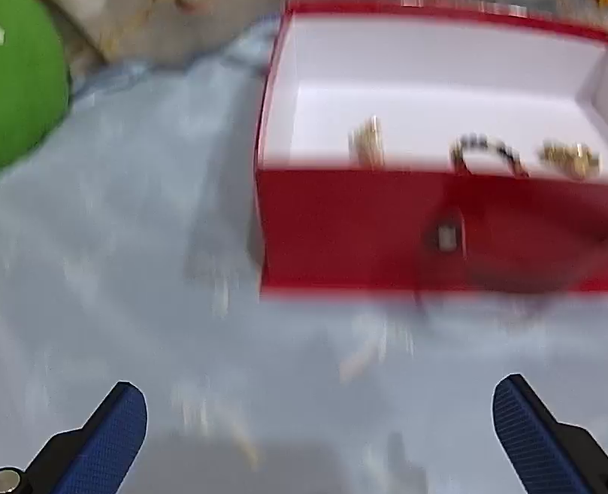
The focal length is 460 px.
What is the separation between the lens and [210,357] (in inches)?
9.06

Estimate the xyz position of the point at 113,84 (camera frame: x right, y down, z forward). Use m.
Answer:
(-0.220, -0.187, 0.480)

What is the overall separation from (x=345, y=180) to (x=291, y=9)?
9.51 inches

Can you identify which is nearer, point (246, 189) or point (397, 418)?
point (397, 418)

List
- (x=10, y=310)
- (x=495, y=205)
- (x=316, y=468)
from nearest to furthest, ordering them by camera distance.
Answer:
(x=316, y=468)
(x=495, y=205)
(x=10, y=310)

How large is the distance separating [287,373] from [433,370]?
0.243 ft

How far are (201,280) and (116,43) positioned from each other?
0.356 metres

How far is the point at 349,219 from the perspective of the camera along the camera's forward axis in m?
0.223

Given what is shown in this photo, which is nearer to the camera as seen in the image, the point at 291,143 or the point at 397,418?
the point at 397,418

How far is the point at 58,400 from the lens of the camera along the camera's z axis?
0.204 meters

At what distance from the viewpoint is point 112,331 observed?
0.788ft

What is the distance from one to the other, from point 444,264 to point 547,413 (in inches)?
6.11

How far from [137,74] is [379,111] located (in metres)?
0.291

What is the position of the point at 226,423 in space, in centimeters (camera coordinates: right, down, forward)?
(-3.6, 8.2, 20.2)

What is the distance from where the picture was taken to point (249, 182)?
1.122ft

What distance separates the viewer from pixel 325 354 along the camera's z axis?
0.764 feet

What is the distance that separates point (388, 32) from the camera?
37.9 centimetres

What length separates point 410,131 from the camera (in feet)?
1.221

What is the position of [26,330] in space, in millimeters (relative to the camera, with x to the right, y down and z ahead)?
(-164, 49, 236)

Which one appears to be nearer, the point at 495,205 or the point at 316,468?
the point at 316,468

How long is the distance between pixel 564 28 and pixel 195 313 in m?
0.405

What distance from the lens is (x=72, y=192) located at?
329 mm

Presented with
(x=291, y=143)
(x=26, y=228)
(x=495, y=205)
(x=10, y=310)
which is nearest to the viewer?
(x=495, y=205)
